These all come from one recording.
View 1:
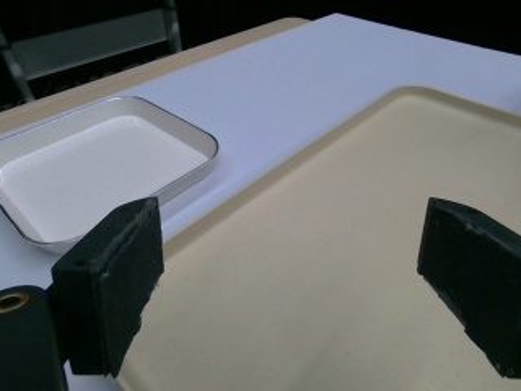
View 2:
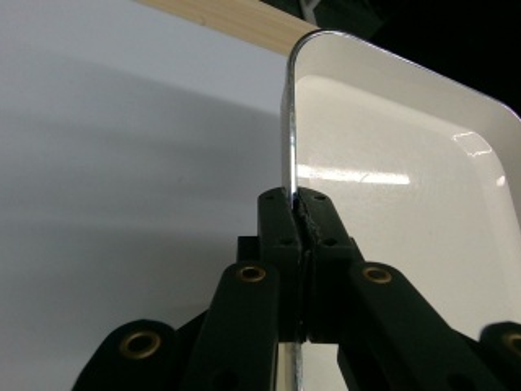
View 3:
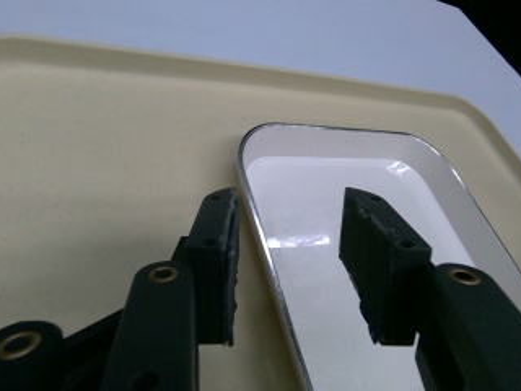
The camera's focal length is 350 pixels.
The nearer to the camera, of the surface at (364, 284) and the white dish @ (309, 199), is the surface at (364, 284).
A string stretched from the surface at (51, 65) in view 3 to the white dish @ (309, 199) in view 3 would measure fourteen centimetres.
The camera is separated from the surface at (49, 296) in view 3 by twelve centimetres.
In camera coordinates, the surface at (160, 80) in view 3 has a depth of nineteen centimetres.
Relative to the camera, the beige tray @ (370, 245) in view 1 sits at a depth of twenty-three centimetres.
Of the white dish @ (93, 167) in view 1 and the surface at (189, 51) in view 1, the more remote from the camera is the surface at (189, 51) in view 1.
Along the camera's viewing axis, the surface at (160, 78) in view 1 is forty-two centimetres out.
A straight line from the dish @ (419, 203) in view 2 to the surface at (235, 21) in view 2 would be twenty-five centimetres long.
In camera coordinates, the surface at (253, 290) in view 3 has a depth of fifteen centimetres.
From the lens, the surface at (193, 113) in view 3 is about nineteen centimetres away.
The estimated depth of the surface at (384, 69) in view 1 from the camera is forty-four centimetres.
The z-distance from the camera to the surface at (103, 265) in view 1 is six centimetres.
